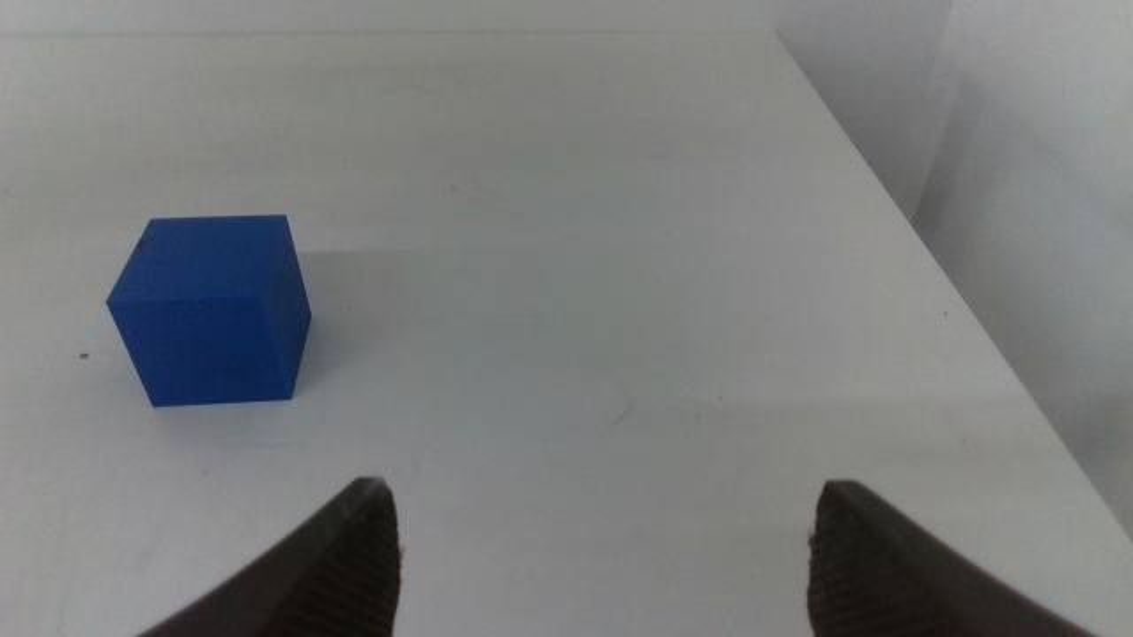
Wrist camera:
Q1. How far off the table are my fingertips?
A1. 12.2 cm

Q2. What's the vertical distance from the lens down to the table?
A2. 22.2 cm

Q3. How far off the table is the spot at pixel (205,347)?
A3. 2.8 cm

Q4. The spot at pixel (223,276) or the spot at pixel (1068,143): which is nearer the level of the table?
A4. The spot at pixel (1068,143)

